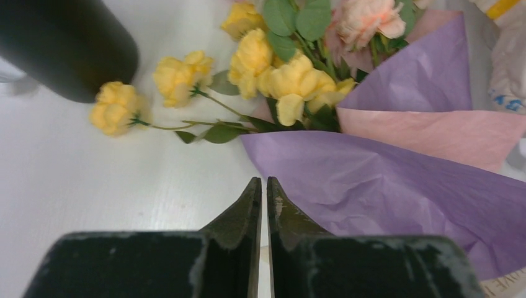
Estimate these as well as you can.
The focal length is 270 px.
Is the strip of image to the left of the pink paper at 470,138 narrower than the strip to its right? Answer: no
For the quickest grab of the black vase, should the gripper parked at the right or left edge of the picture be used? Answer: left
